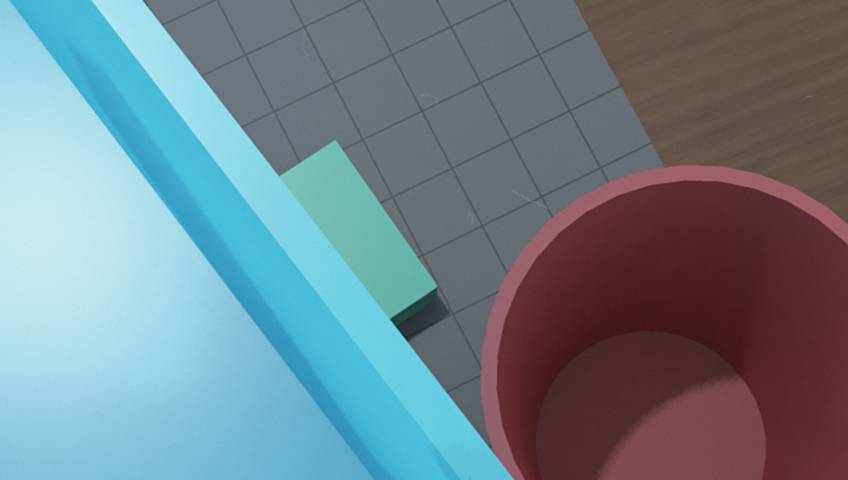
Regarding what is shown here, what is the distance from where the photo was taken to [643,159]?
20.76 inches

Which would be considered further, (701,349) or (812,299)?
(701,349)

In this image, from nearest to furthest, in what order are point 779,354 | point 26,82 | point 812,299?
point 812,299 < point 779,354 < point 26,82

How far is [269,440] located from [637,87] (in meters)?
0.988

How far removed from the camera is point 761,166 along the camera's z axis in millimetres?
1457

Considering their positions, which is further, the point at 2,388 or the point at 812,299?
the point at 2,388

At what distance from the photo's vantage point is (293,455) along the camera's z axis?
0.508 m

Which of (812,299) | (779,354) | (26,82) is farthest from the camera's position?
(26,82)

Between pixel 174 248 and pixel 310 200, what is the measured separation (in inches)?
1.38

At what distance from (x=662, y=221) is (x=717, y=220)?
1.1cm

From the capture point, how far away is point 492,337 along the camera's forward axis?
42.2cm

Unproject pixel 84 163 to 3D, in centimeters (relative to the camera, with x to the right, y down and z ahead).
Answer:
(-8.0, -1.8, 52.3)

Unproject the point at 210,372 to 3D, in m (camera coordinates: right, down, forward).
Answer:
(-0.049, 0.031, 0.512)

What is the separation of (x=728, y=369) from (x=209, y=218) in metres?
0.141

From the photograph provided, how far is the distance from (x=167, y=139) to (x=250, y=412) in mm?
123

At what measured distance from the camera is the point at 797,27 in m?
1.479

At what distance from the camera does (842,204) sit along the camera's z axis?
1.452 m

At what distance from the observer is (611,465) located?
507 mm

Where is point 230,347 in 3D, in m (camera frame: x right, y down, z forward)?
(-0.045, 0.025, 0.513)

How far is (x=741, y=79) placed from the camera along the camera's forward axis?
147.1cm

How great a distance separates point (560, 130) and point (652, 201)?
0.094 m

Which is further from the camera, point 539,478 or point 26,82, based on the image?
point 26,82

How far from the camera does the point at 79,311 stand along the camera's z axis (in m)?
0.515
